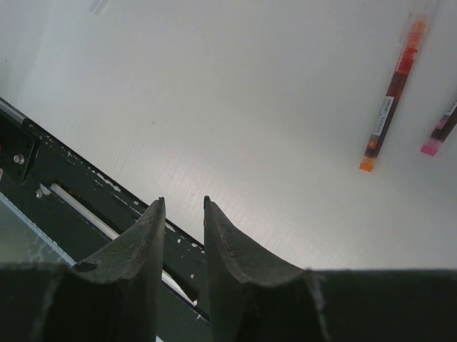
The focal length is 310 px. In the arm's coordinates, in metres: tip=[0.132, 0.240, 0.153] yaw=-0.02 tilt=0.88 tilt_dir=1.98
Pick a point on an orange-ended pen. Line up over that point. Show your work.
Orange-ended pen: pixel (377, 138)
Spot straight below the gripper: (257, 173)
Gap right in the image ≈ 0.093 m
Gap up in the image ≈ 0.033 m
Image right, in the arm's axes = (cos(yaw), sin(yaw)) = (cos(-0.02), sin(-0.02)) = (1.000, -0.020)
Image up, in the arm's axes = (-sin(yaw), cos(yaw)) = (0.020, 1.000)
Move = gap right × image right + gap up × image up = 0.093 × (1.000, -0.020) + 0.033 × (0.020, 1.000) = (0.094, 0.031) m
Target = tip + move = (0.132, 0.240) + (0.094, 0.031) = (0.226, 0.271) m
Length of the move = √(0.094² + 0.031²) = 0.099 m
Already lined up (within 0.02 m)? 0.099 ≥ 0.02, so no
